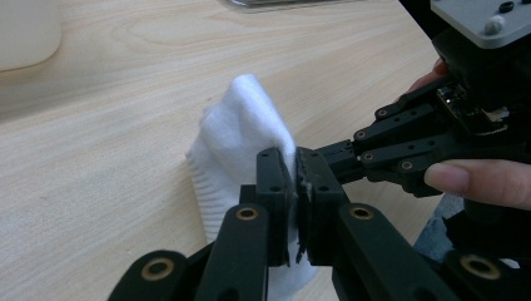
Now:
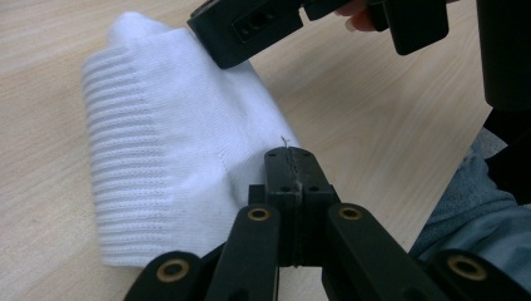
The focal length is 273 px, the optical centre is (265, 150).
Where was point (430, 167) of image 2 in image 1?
[403, 228]
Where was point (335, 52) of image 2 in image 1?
[338, 130]
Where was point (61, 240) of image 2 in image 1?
hidden
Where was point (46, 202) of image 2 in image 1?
[137, 237]
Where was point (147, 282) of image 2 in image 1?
on the gripper
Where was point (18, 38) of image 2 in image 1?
[120, 108]
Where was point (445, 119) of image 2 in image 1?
hidden
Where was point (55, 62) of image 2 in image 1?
[144, 127]
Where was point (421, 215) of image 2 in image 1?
hidden
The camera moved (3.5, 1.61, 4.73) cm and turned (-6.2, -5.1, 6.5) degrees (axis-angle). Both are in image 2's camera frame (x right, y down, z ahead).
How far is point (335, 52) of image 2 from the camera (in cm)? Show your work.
Match in image 1: (338, 130)
Lens distortion: small
With the camera's turn undone = (338, 130) rotated by (6.2, 5.1, -6.5) degrees = (362, 89)
Parallax in y = 89 - 52 = 37 px
Pixels from centre = 89 - 150 = -61 px
Depth = (focal length * move down - pixels from centre * move ahead) / parallax = (273 * 1.61 - (-61) * 4.73) / 37 = (439.53 - (-288.53)) / 37 = 728.06 / 37 = 19.7 cm
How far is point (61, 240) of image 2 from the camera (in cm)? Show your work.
Match in image 1: hidden, so can't triangulate
Depth ~ 10.2 cm
